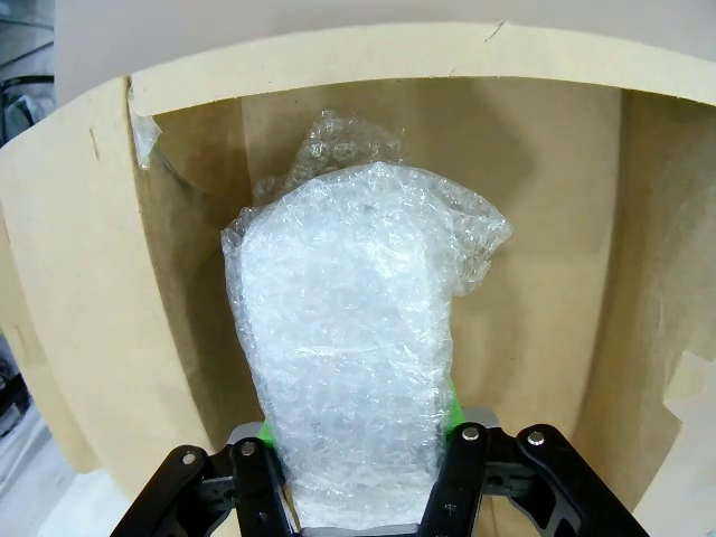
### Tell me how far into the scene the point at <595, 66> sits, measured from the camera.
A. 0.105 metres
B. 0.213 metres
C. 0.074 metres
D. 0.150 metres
C

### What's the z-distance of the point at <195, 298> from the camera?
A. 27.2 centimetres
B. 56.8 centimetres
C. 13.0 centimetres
C

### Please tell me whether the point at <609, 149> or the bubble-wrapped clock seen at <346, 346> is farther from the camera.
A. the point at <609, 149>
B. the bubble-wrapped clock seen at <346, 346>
A

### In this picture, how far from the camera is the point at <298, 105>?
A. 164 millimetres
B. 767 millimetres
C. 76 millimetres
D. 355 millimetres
A

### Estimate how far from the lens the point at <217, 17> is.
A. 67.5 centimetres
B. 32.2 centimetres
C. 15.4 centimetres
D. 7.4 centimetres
C

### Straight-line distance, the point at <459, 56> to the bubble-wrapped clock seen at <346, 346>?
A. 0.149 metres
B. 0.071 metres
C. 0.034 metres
B

